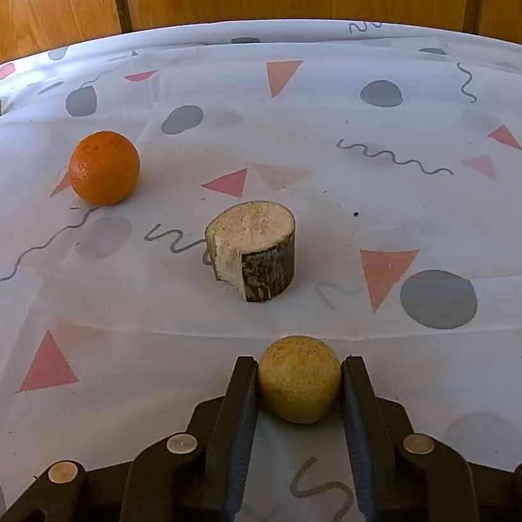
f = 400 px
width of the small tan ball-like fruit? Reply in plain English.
The true width of the small tan ball-like fruit is 23 mm.

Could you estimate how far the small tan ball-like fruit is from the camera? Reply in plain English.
From where the picture was taken, the small tan ball-like fruit is about 104 mm away.

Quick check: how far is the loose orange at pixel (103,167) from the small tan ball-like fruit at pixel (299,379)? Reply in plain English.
The real-world distance between the loose orange and the small tan ball-like fruit is approximately 141 mm.

